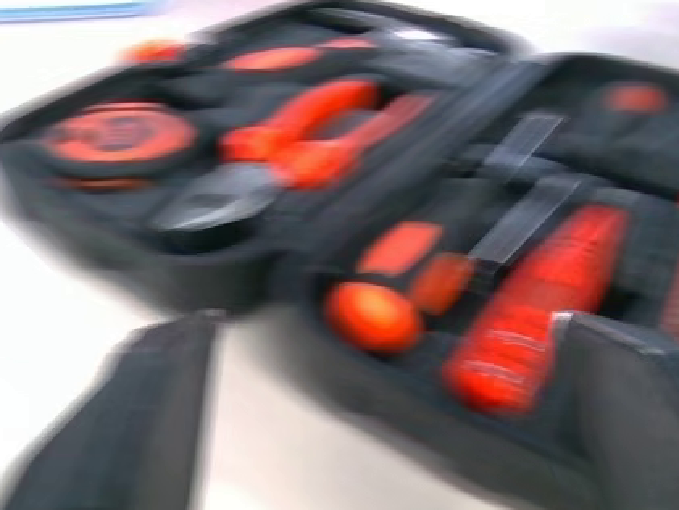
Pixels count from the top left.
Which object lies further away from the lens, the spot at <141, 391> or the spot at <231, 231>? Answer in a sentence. Of the spot at <141, 391> and the spot at <231, 231>, the one sitting further away is the spot at <231, 231>.
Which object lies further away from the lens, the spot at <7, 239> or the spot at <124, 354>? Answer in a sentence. Of the spot at <7, 239> and the spot at <124, 354>, the one sitting further away is the spot at <7, 239>.
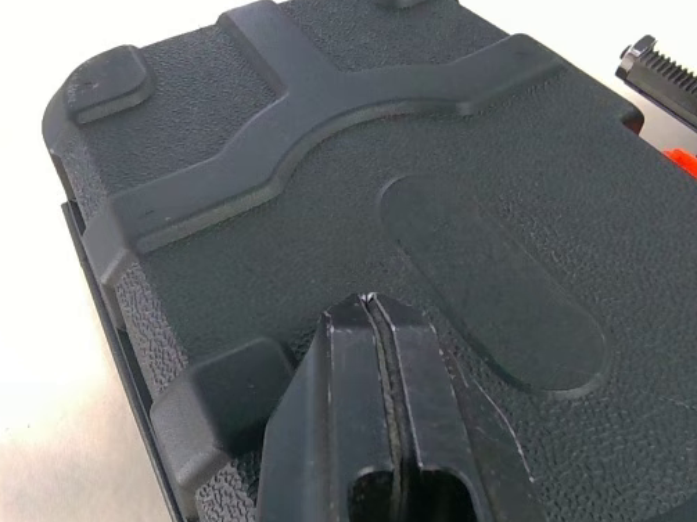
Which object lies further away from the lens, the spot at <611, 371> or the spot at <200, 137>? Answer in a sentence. Of the spot at <611, 371> and the spot at <200, 137>, the one sitting further away is the spot at <200, 137>.
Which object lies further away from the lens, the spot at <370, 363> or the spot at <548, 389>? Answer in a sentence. Of the spot at <370, 363> and the spot at <548, 389>, the one sitting further away is the spot at <548, 389>.
